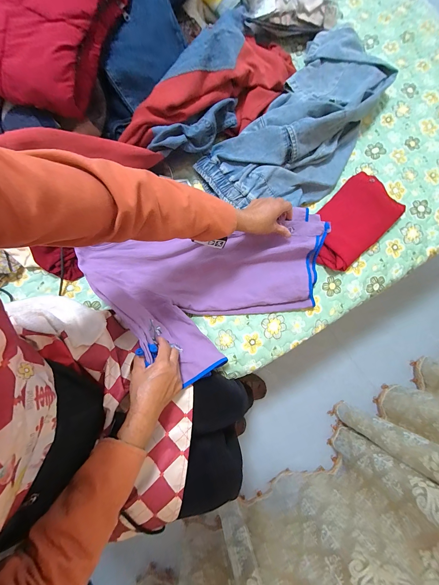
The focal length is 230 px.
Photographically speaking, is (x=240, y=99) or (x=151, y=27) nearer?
(x=151, y=27)

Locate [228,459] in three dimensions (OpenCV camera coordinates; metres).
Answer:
(0.019, 0.344, 0.478)

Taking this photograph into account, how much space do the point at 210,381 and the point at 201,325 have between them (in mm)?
119

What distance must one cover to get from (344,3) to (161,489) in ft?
4.425

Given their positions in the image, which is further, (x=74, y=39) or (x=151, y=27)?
(x=151, y=27)

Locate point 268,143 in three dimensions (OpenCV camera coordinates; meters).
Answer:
(0.115, -0.346, 0.540)

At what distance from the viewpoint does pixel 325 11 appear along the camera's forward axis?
64.4 centimetres

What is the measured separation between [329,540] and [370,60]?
1193 mm

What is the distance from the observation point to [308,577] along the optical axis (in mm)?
513

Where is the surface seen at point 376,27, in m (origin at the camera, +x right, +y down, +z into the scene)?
(0.478, -0.805, 0.705)

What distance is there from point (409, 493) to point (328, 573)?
9.58 inches

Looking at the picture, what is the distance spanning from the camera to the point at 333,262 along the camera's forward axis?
0.522m

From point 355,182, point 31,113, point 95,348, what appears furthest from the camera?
point 355,182

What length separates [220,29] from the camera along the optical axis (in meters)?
0.490

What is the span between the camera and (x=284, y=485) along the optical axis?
0.770 m

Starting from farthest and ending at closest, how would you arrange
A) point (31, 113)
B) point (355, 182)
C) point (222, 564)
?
1. point (222, 564)
2. point (355, 182)
3. point (31, 113)

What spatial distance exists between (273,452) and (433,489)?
19.71 inches

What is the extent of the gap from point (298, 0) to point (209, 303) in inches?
32.33

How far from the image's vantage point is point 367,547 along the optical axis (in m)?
0.516

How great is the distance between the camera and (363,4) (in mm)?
716

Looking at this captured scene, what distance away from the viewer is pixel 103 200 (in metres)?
0.249

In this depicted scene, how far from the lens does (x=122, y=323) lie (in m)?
0.465
